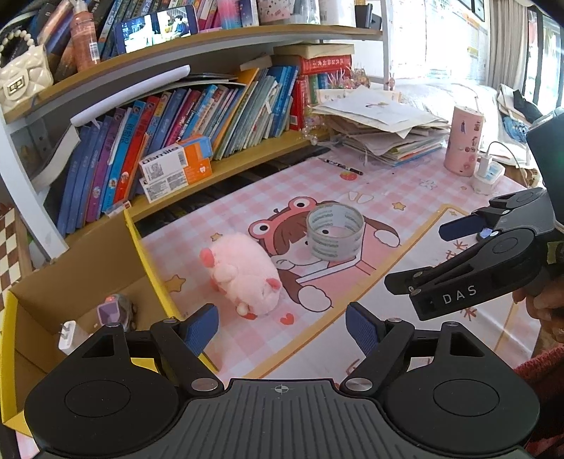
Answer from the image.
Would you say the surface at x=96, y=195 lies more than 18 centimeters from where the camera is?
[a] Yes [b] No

a

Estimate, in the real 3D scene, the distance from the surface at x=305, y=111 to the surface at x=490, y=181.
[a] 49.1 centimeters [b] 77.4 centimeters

a

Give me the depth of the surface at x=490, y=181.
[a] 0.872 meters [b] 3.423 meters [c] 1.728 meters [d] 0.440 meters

d

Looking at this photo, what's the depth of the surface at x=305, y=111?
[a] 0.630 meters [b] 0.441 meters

a

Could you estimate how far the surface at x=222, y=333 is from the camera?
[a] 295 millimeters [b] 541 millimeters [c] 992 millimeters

a

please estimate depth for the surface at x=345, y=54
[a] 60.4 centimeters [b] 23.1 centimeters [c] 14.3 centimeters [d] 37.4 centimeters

a

